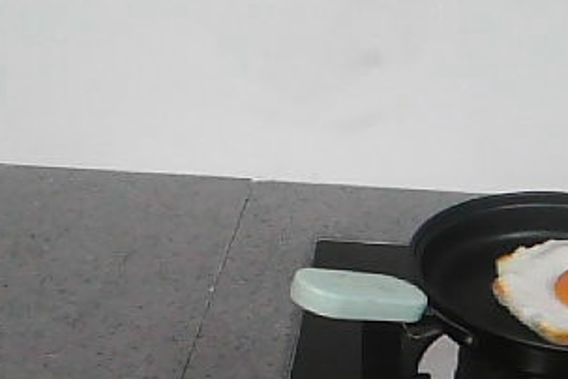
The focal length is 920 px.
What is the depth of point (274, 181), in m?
0.744
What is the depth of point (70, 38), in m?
0.686
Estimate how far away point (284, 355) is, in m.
0.542
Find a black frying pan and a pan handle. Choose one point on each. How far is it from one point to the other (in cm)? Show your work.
Black frying pan: pixel (456, 248), depth ≈ 49.8 cm
Pan handle: pixel (323, 291), depth ≈ 37.6 cm
Difference across the image ≈ 7.0 cm
Depth difference = 49.8 − 37.6 = 12.2 cm
Distance = √(difference across the image² + depth difference²) = √(7.0² + 12.2²) = 14.1 cm
